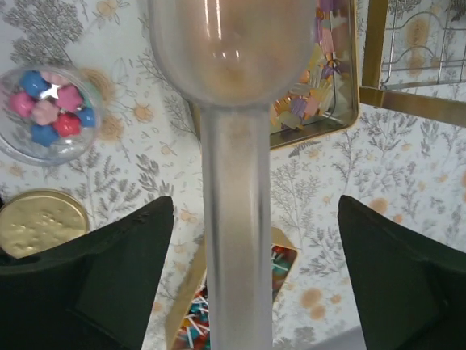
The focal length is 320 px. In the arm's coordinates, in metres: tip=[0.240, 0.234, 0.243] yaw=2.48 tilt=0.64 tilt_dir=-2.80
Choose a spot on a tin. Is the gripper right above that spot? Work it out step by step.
Tin: pixel (356, 62)
Where the gripper would land: (180, 113)
Error right in the image ≈ 0.191 m
Error up in the image ≈ 0.055 m
Image right, in the arm's axes = (cos(yaw), sin(yaw)) = (cos(2.48), sin(2.48)) = (-0.789, 0.614)
Image up, in the arm's axes = (-sin(yaw), cos(yaw)) = (-0.614, -0.789)
Move = error right × image right + error up × image up = 0.191 × (-0.789, 0.614) + 0.055 × (-0.614, -0.789) = (-0.184, 0.074) m
Goal = tip + move = (0.240, 0.234) + (-0.184, 0.074) = (0.056, 0.308) m
Distance to move = √((-0.184)² + 0.074²) = 0.198 m
Lined up (within 0.02 m)? 0.198 ≥ 0.02, so no
